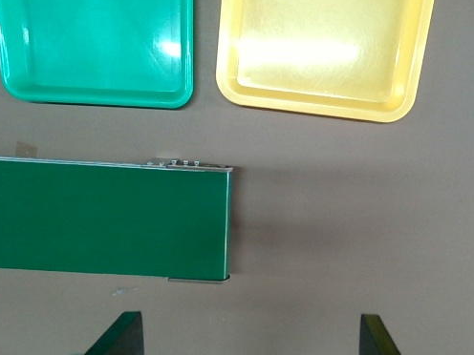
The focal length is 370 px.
Measured at the fingertips, my distance to the yellow tray at 322,34 is 43 centimetres.
